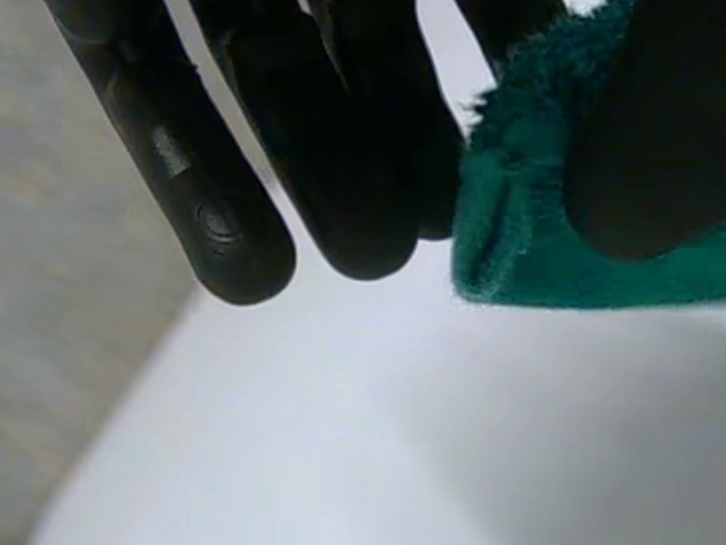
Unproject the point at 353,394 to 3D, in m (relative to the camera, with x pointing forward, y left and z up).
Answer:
(0.381, 0.004, -0.058)

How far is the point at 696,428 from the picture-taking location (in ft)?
0.754

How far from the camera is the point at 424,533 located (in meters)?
0.293

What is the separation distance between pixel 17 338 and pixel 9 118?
15.7 cm

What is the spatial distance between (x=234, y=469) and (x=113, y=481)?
0.174 m

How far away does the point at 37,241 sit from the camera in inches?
23.22

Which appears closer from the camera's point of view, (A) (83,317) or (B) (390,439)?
(B) (390,439)

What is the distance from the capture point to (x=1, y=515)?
0.628 metres

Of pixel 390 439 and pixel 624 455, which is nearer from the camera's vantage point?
pixel 624 455

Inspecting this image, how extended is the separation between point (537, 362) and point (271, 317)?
0.241 m

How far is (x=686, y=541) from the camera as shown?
0.694 feet

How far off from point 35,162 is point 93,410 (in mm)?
193

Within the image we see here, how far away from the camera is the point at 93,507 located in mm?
573

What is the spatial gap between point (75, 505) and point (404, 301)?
35.2 cm

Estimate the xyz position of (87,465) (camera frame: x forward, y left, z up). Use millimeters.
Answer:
(632, 210, -149)

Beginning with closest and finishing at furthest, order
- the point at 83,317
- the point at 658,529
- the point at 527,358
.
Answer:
the point at 658,529
the point at 527,358
the point at 83,317

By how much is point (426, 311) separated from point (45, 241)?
1.114 feet

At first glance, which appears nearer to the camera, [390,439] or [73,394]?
[390,439]

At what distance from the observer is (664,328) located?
0.844ft

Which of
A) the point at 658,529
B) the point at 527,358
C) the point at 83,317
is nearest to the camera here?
the point at 658,529

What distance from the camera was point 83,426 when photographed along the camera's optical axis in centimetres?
63.6

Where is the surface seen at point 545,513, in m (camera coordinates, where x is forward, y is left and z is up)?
(0.254, -0.060, -0.079)

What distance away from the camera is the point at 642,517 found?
22.6 cm
